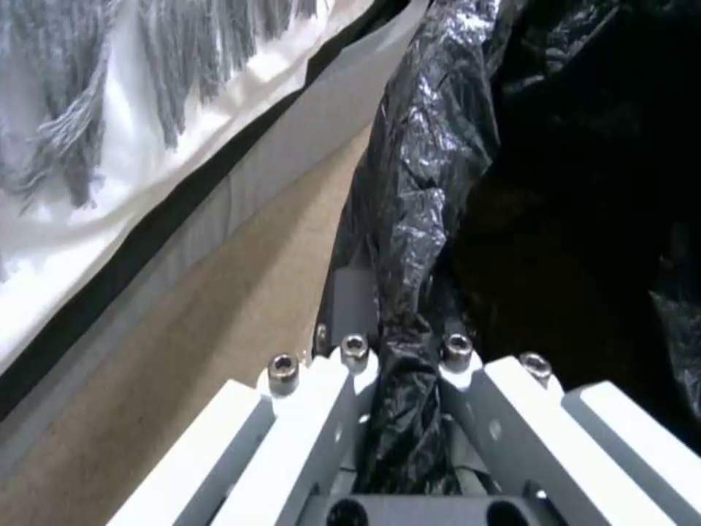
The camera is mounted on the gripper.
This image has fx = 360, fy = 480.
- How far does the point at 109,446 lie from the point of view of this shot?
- 47.6 centimetres
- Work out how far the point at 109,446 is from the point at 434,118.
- 55.2 centimetres
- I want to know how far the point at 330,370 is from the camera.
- 8.2 centimetres
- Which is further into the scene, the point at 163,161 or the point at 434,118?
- the point at 163,161
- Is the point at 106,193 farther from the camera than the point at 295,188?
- nope
